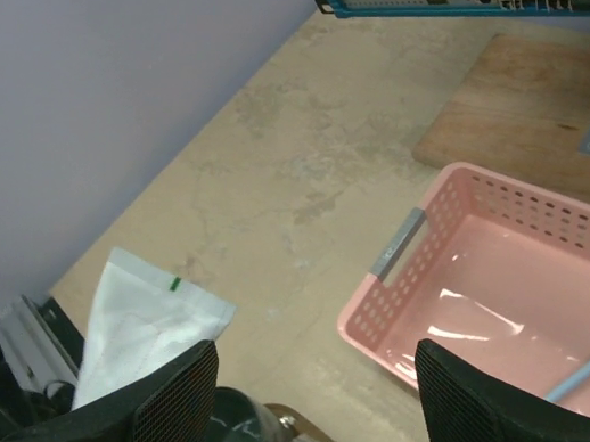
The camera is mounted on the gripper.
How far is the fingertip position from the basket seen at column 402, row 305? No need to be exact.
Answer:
38 centimetres
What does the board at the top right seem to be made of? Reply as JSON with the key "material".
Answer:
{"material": "wood"}
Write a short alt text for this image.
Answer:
Wrist-camera view of a pink plastic basket and a white packet on a beige tabletop.
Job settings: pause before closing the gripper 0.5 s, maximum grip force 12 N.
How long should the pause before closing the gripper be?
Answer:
0.5 s
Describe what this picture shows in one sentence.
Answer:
A gripper's dark fingers reach over a worn beige surface holding a pink perforated basket, a wooden board and a white packet with a small green mark.
